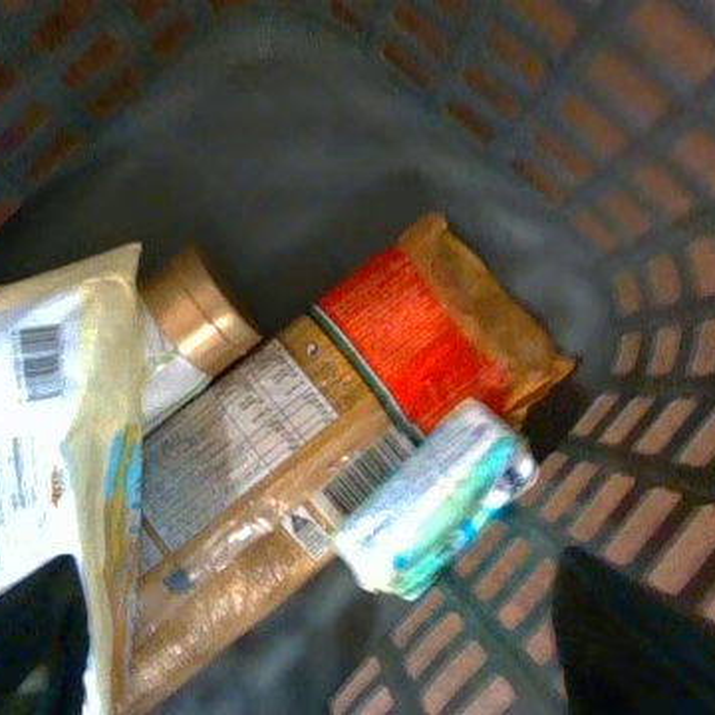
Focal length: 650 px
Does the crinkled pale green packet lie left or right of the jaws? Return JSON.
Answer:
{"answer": "right"}
